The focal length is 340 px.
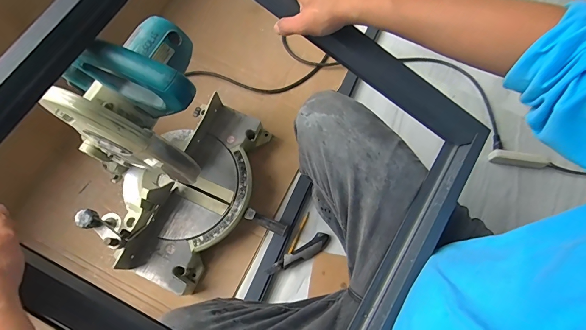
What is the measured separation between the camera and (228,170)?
83.3 cm

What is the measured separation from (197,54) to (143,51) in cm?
46.4

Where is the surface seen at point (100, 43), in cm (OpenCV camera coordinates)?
(-24.1, -15.3, 42.0)

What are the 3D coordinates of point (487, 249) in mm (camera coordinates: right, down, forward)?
(241, 104, 414)

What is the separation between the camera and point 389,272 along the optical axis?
0.471m

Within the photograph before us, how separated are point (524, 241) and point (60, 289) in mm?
505

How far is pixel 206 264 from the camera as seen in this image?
83.4 cm

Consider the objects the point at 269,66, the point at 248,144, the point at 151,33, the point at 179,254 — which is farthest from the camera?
the point at 269,66

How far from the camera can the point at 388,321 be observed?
0.426 m

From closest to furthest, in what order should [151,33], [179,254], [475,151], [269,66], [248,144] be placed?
[475,151]
[151,33]
[179,254]
[248,144]
[269,66]

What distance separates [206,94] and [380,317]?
0.746m

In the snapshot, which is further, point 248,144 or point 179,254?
point 248,144

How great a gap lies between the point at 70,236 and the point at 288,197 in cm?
56.4

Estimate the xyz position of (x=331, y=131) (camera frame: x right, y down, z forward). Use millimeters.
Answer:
(57, -50, 496)

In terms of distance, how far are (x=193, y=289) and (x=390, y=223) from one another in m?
0.544

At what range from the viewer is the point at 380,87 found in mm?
484

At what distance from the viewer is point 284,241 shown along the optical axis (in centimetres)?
82.6

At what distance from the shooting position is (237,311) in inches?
19.28

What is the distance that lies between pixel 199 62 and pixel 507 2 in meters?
0.838

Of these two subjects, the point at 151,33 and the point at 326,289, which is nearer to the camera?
the point at 151,33

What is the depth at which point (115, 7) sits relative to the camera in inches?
18.91

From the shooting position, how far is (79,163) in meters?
0.897

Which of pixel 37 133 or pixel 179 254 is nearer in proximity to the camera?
pixel 179 254
